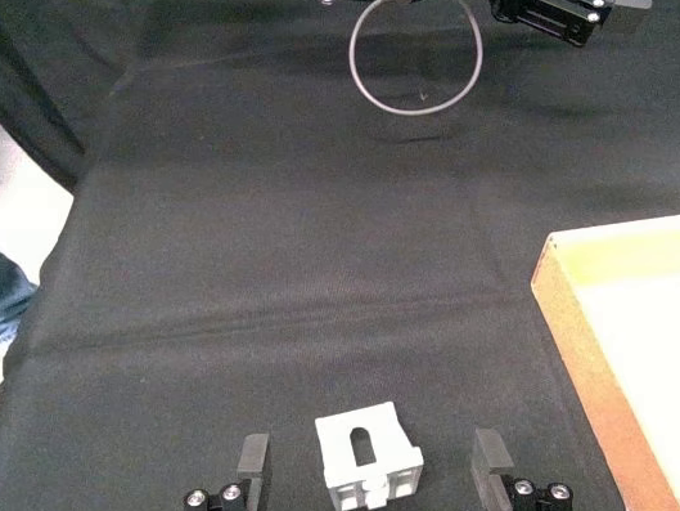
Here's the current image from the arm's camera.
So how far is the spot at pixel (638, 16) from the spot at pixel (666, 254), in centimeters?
Straight line: 12.3 centimeters.

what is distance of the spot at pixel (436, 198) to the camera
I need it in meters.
0.310 meters or so.

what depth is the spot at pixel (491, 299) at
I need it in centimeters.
Roughly 26.3 centimeters.

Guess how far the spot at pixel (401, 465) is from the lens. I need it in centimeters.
I'd say 17.4 centimeters.

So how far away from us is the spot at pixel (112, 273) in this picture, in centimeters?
Around 28.6 centimeters.

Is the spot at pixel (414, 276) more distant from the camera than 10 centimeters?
Yes

